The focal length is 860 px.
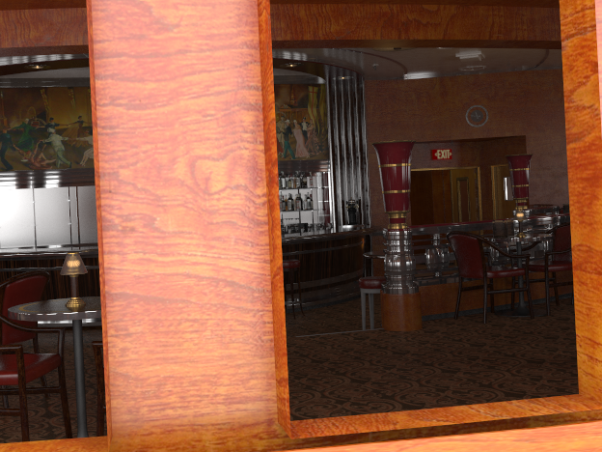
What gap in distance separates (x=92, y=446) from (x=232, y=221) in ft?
2.10

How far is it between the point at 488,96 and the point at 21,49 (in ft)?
37.9

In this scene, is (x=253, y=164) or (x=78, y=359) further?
(x=78, y=359)

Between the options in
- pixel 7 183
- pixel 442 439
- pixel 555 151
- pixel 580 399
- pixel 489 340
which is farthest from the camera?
pixel 555 151

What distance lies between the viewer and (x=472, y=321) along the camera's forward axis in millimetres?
7831

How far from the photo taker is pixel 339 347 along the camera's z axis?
6.76m

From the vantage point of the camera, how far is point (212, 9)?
84.1 inches

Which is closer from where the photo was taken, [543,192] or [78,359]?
[78,359]

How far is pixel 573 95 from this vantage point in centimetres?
232

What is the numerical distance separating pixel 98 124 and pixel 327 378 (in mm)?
3811

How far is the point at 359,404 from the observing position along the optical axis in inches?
193

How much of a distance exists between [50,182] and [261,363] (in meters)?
12.0

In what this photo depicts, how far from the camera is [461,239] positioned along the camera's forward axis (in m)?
7.74

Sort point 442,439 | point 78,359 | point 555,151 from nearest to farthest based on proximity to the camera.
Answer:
point 442,439 → point 78,359 → point 555,151

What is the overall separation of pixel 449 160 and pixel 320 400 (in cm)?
1145

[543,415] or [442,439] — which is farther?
[543,415]

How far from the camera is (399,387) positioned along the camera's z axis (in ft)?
17.3

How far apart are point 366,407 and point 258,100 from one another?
302 centimetres

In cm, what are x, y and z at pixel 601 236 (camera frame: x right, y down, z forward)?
(76, 2, 224)

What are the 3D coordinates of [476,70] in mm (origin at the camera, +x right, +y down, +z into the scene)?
(2968, -2655, 14737)

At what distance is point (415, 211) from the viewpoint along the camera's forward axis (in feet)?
62.2

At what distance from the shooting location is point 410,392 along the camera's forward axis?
16.9 feet

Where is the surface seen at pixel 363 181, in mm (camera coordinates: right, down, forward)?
(1069, -780, 14918)
